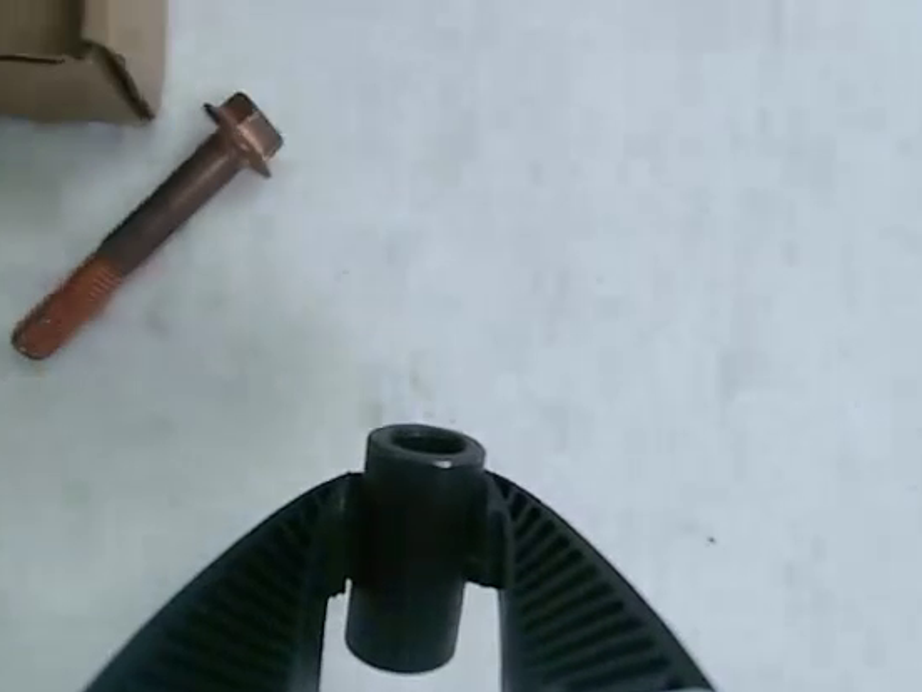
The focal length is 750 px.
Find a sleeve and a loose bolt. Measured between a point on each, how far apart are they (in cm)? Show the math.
Sleeve: at (416, 554), depth ≈ 11.8 cm
Loose bolt: at (142, 228), depth ≈ 17.2 cm
Gap across the image ≈ 9.1 cm
Depth gap = 17.2 − 11.8 = 5.4 cm
Distance = √(gap across the image² + depth gap²) = √(9.1² + 5.4²) = 10.6 cm
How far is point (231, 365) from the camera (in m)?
0.182
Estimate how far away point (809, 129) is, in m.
0.189
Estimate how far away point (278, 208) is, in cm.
18.3
